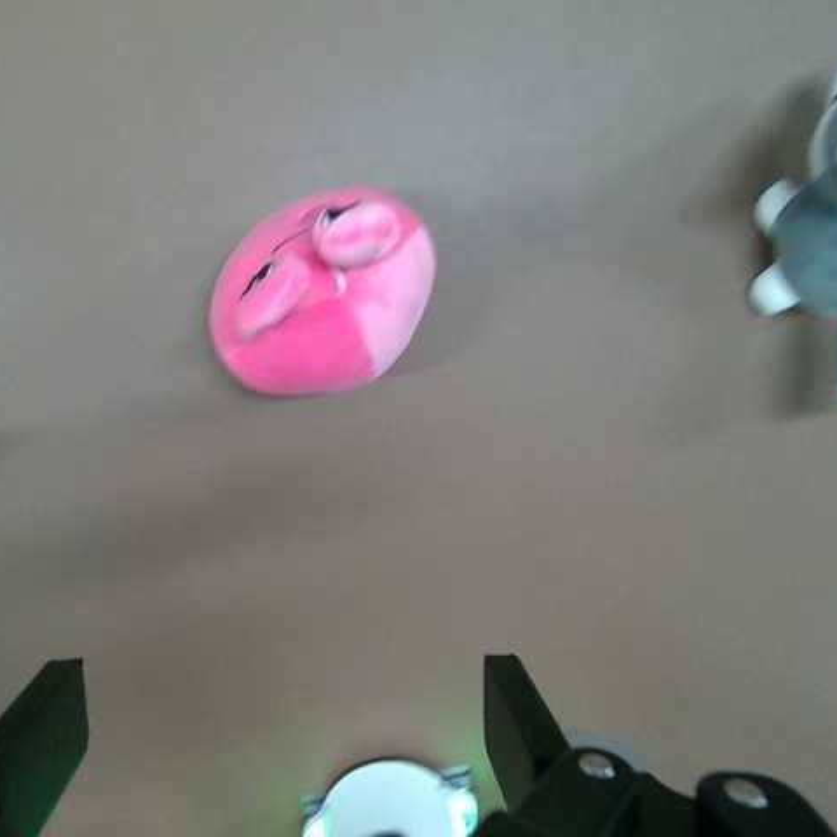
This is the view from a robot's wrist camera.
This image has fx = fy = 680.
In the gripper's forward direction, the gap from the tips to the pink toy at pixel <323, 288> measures 0.309 metres.
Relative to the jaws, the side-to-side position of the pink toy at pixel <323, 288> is 0.009 metres to the right.
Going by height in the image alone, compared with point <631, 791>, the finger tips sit higher.
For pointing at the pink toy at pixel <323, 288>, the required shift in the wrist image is up.
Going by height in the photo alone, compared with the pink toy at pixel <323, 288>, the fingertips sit lower.
